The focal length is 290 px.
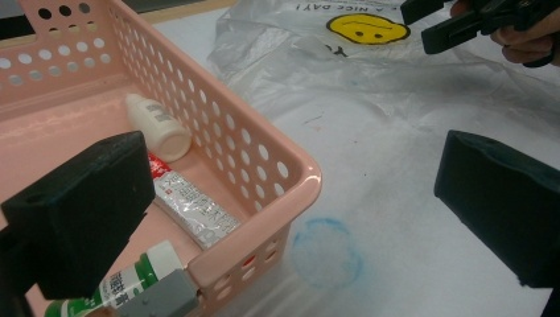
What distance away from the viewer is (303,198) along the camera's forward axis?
0.111m

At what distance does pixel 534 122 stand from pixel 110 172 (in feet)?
1.255

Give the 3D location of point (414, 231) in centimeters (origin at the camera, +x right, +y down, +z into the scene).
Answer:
(9.3, 5.1, 19.9)

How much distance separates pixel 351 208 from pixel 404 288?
61 millimetres

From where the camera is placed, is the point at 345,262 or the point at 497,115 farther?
the point at 497,115

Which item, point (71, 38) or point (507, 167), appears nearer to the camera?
point (507, 167)

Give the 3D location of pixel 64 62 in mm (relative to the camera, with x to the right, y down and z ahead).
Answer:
(-202, -90, 266)

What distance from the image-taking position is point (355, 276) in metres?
0.175

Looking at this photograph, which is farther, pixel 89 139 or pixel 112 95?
pixel 112 95

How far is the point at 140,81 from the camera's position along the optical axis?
271 mm

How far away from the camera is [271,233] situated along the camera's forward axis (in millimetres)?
101

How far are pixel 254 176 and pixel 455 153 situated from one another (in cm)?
10.8

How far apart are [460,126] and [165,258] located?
0.942ft

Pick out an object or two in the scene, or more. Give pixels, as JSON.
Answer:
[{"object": "faint blue ring", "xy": [326, 251]}]

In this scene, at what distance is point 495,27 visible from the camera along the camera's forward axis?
0.239 m

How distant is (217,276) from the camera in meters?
0.089

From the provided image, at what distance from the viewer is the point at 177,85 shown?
0.201m

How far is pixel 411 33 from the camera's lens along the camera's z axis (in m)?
0.424
